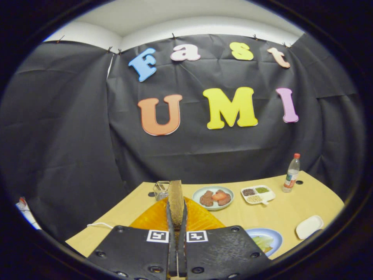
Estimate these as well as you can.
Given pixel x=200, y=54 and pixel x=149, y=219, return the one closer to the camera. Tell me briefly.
It looks like pixel x=149, y=219 is nearer.
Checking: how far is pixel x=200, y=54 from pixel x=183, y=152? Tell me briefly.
The distance is about 894 mm.
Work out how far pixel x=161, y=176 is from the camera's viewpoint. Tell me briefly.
Depth: 877 mm.
